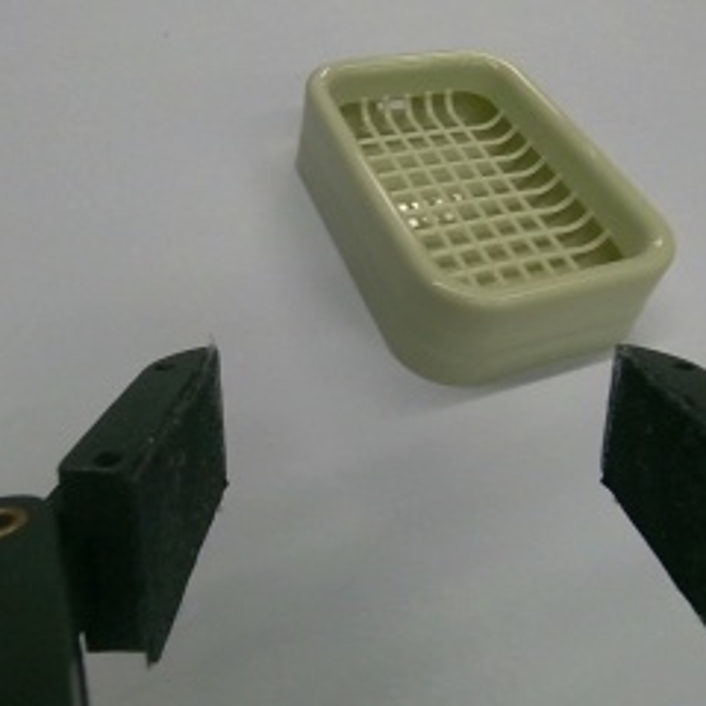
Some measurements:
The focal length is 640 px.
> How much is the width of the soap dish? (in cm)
9
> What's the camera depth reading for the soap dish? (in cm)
21
